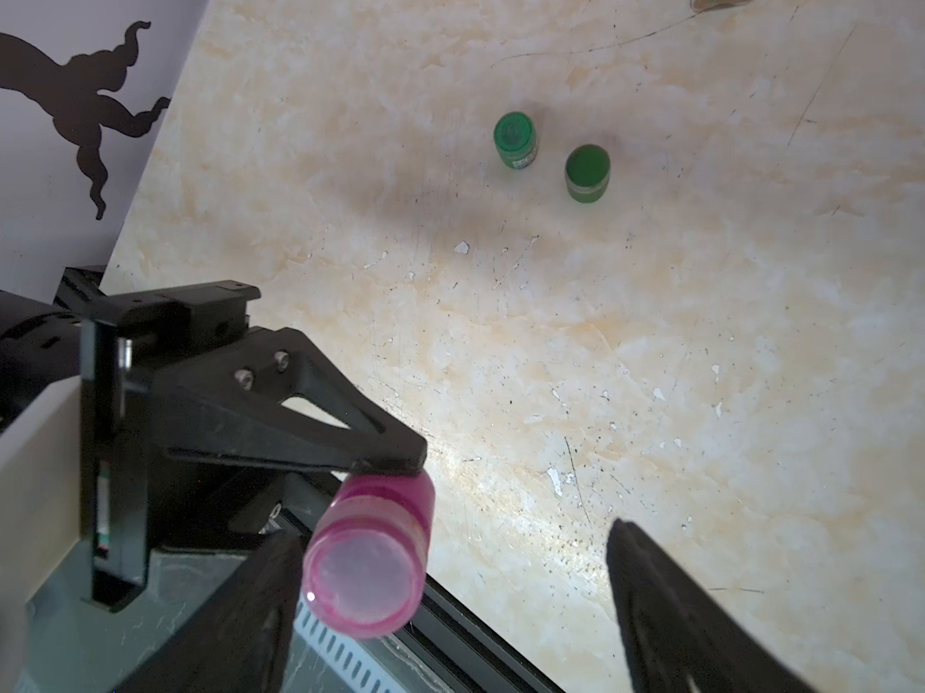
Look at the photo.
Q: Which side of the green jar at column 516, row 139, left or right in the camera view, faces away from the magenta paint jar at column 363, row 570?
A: right
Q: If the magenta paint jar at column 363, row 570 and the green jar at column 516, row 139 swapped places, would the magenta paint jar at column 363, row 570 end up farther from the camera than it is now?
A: yes
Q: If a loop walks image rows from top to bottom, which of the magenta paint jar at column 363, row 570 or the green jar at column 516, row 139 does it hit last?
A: the magenta paint jar
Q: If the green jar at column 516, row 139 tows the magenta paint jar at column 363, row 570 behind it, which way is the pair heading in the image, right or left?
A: right
